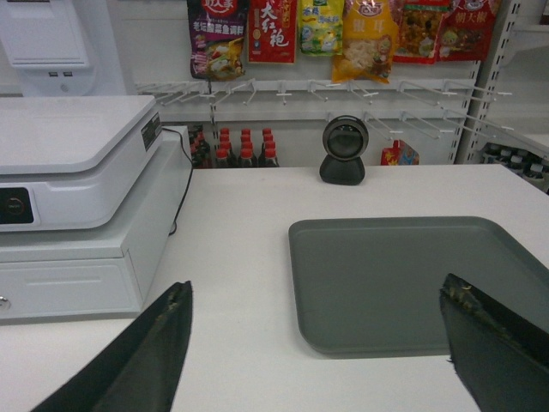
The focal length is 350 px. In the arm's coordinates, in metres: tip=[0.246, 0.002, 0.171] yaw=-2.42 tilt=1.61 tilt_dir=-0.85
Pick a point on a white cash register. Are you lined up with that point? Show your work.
White cash register: at (76, 190)
Spot straight below the gripper: below the picture
Offset right in the picture ≈ -0.201 m
Offset up in the picture ≈ 0.225 m
Picture right, in the arm's axes = (cos(yaw), sin(yaw)) = (cos(-2.42), sin(-2.42)) = (-0.751, -0.661)
Picture up, in the arm's axes = (-sin(yaw), cos(yaw)) = (0.661, -0.751)
Move = offset right * picture right + offset up * picture up = -0.201 * (-0.751, -0.661) + 0.225 * (0.661, -0.751) = (0.300, -0.036) m
Target = tip + move = (0.246, 0.002) + (0.300, -0.036) = (0.546, -0.034) m
Length of the move = sqrt(0.300^2 + (-0.036)^2) = 0.302 m
Lined up (within 0.02 m)? 0.302 >= 0.02, so no
